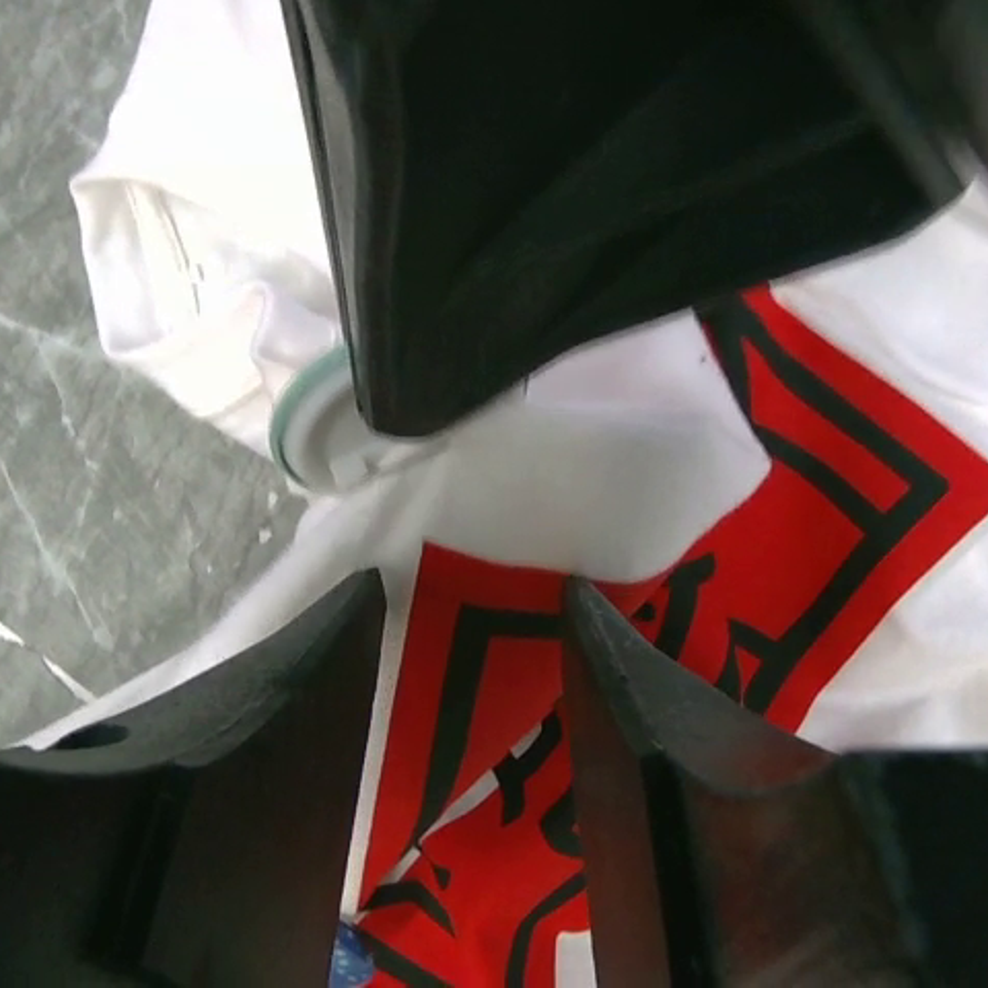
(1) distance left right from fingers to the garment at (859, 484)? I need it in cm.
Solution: right: 10.2 centimetres
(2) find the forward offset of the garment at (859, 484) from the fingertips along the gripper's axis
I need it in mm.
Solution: 61 millimetres
